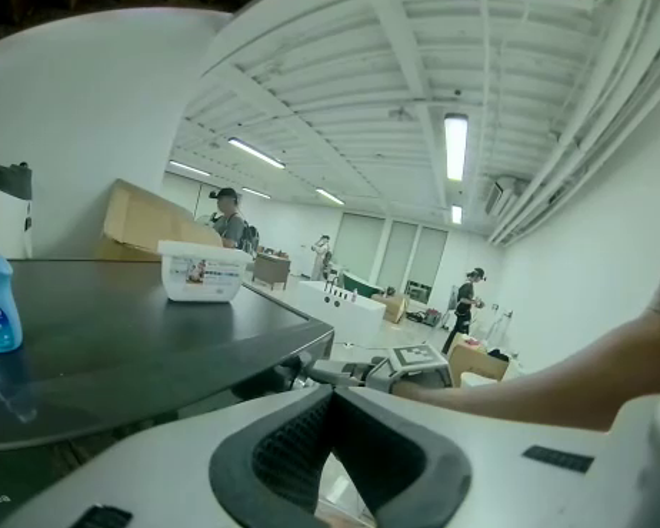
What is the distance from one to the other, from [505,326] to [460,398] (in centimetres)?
380.5

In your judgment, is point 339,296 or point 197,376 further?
point 339,296

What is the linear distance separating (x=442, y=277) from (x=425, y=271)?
0.408m

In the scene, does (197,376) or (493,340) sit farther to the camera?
(493,340)

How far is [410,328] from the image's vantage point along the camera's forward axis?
174.48 inches

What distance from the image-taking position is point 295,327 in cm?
35.5

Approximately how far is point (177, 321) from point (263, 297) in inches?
8.69

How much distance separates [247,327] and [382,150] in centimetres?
339.1

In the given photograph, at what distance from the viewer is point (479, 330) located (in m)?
3.295

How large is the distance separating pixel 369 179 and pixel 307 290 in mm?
2603

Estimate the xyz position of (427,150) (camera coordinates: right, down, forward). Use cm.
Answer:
(130.2, -154.3, 261.2)

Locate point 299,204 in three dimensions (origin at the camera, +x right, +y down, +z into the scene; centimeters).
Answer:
(-77.1, -151.0, 537.1)

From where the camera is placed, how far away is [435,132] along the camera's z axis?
203.2cm

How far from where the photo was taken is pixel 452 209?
3632mm

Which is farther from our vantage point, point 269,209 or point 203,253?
point 269,209

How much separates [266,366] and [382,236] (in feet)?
15.390

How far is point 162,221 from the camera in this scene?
77.9 centimetres

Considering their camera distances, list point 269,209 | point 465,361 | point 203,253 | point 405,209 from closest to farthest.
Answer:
point 203,253 < point 465,361 < point 405,209 < point 269,209

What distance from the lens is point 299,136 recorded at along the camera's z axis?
9.929 feet

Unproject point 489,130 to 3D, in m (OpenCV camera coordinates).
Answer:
(1.604, -1.392, 1.736)

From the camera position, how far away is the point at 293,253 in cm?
532.6

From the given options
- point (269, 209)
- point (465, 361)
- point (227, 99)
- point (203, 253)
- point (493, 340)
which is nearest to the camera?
point (203, 253)

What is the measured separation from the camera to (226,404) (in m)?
0.176
